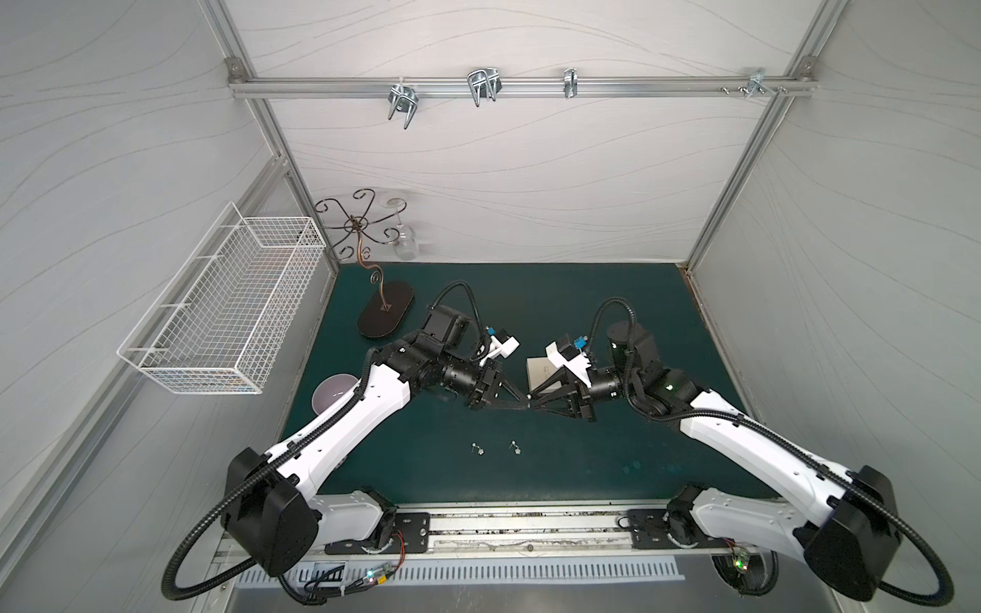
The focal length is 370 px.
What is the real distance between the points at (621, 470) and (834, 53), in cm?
98.1
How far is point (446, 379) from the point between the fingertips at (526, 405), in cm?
14.7
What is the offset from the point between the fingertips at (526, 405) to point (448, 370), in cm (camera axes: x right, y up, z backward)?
-13.1, 6.8, 3.0
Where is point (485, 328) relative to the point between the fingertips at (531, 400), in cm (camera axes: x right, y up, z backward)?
-8.5, 12.6, -3.4
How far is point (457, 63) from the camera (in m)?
0.808
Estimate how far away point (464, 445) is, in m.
0.861
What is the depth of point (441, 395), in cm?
61.2
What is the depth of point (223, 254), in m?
0.721
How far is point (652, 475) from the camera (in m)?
0.828
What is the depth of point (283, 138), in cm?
91.8
